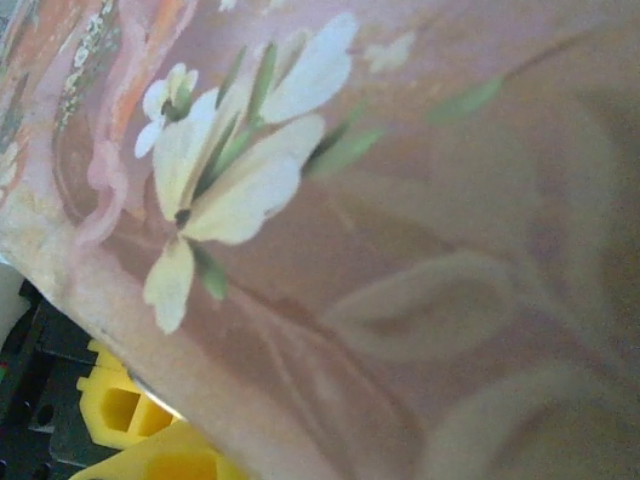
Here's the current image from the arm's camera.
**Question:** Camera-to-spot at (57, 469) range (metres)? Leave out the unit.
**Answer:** 0.135

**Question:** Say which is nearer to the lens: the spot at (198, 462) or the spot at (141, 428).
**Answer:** spot at (198, 462)

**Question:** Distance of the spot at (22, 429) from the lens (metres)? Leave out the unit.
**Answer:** 0.131

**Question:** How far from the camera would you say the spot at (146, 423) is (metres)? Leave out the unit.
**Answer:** 0.125

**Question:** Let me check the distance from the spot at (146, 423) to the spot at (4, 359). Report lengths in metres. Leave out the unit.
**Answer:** 0.053

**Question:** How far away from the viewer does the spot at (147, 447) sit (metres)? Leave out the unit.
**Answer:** 0.070

